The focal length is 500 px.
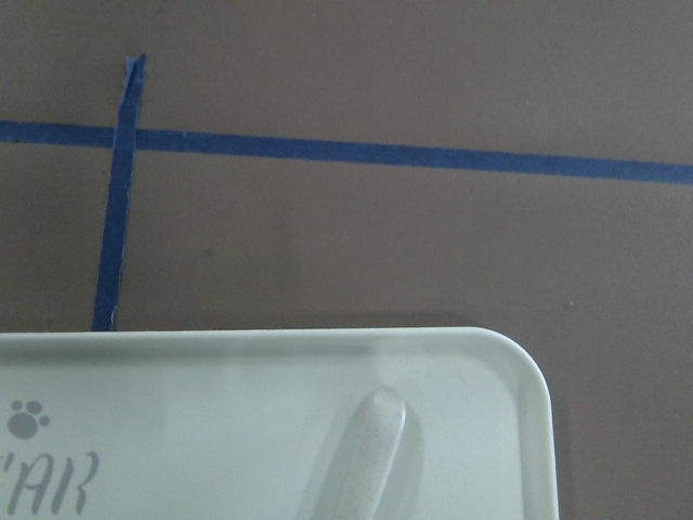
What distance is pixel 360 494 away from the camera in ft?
0.69

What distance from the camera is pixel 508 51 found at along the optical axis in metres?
0.25

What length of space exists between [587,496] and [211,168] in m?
0.22

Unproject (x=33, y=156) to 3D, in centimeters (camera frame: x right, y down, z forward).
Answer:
(-14.0, -4.7, 22.4)

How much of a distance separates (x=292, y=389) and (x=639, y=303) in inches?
6.44

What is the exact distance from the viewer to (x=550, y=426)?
220 millimetres

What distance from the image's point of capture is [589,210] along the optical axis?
0.24 metres

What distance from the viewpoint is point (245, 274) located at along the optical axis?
223mm

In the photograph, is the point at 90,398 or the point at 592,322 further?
the point at 592,322

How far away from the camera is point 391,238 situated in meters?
0.23

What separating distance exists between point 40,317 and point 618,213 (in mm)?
265

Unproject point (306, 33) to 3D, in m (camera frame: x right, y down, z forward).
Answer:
(-0.019, -0.110, 0.241)

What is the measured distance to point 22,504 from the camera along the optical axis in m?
0.20

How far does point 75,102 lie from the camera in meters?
0.23

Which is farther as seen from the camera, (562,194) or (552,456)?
(562,194)

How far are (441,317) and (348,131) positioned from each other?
0.316ft

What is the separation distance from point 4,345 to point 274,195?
0.13 meters

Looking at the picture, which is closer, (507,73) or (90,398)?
(90,398)

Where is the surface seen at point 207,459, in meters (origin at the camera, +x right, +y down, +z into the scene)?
(-0.057, 0.081, 0.207)

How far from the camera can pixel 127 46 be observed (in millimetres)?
234

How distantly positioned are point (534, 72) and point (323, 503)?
22.1cm
